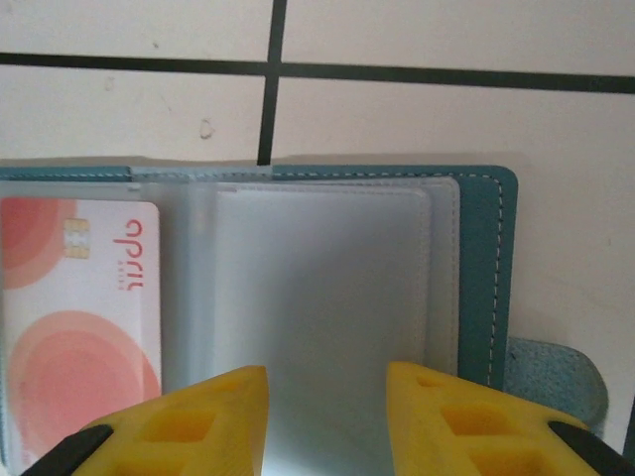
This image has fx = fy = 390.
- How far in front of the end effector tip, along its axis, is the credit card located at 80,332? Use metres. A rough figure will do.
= 0.02
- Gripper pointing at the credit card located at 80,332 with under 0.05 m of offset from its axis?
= no
